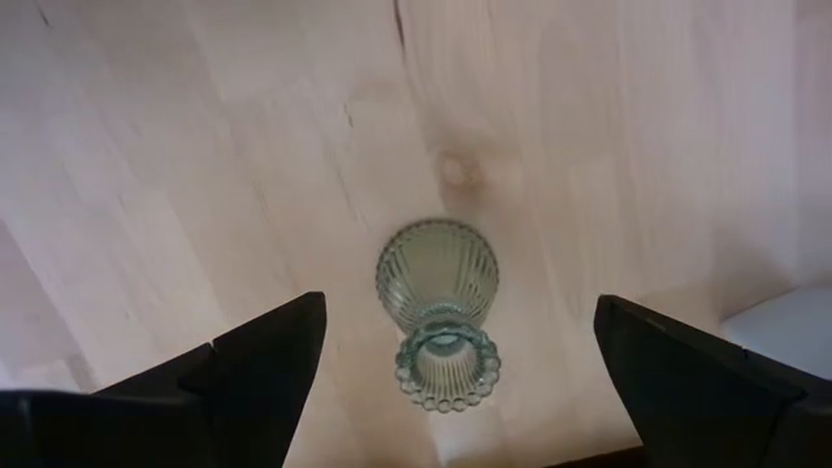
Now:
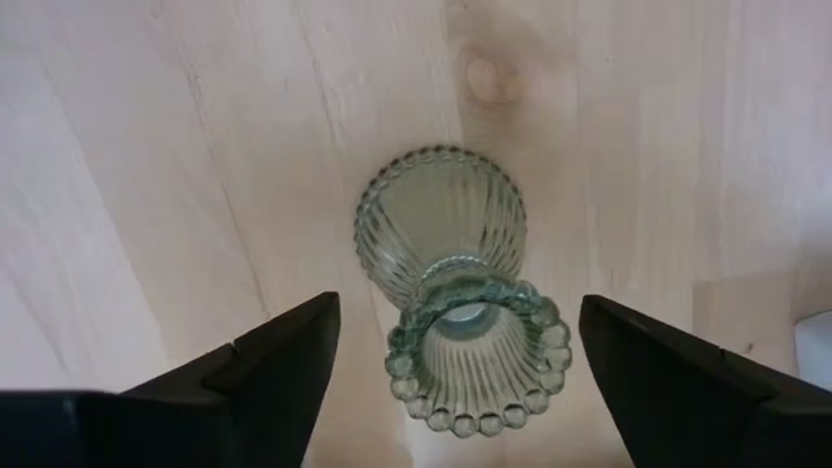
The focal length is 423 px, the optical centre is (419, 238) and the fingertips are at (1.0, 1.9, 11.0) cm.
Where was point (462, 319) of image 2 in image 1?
[444, 343]
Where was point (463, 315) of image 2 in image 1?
[444, 340]
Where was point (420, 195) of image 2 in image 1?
[417, 258]
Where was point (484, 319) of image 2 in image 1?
[457, 344]
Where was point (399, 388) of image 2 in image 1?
[404, 386]
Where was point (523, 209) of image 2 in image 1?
[493, 258]
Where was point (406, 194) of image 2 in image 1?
[408, 257]
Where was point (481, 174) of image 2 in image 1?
[459, 238]
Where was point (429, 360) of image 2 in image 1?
[422, 369]
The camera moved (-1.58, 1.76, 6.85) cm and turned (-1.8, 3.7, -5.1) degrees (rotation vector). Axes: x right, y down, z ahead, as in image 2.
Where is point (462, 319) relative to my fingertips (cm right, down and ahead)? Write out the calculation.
In image 1: (444, 343)
Lens distortion: small
With the camera's turn undone = (444, 343) rotated by (1.8, -3.7, 5.1) degrees = (408, 329)
Shift in x = 408 − 462 = -54 px
Pixels from centre = 408 − 419 = -11 px
Depth = (focal length × move right − pixels from centre × move ahead) / shift = (423 × (-1.58) − (-11) × 6.85) / (-54) = (-668.34 − (-75.35)) / (-54) = -592.99 / (-54) = 11.0 cm
Right of the camera = (x − centre x) × depth / focal length = (462 − 419) × 11.0 / 423 = 1.1 cm
Down from the camera = (y − centre y) × depth / focal length = (319 − 238) × 11.0 / 423 = 2.1 cm
From the fingertips = (right, down, depth) − fingertips = (1.1, 2.1, 11.0) − (1.0, 1.9, 11.0) = (0.1, 0.2, 0.0) cm
Between the fingers? yes
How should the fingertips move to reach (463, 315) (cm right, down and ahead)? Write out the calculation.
In image 1: (444, 340)
Lens distortion: small
With the camera's turn undone = (444, 340) rotated by (1.8, -3.7, 5.1) degrees = (408, 327)
Shift in x = 408 − 463 = -55 px
Pixels from centre = 408 − 419 = -11 px
Depth = (focal length × move right − pixels from centre × move ahead) / shift = (423 × (-1.58) − (-11) × 6.85) / (-55) = (-668.34 − (-75.35)) / (-55) = -592.99 / (-55) = 10.8 cm
Right of the camera = (x − centre x) × depth / focal length = (463 − 419) × 10.8 / 423 = 1.1 cm
Down from the camera = (y − centre y) × depth / focal length = (315 − 238) × 10.8 / 423 = 2.0 cm
From the fingertips = (right, down, depth) − fingertips = (1.1, 2.0, 10.8) − (1.0, 1.9, 11.0) = (0.1, 0.1, -0.2) cm
Between the fingers? yes
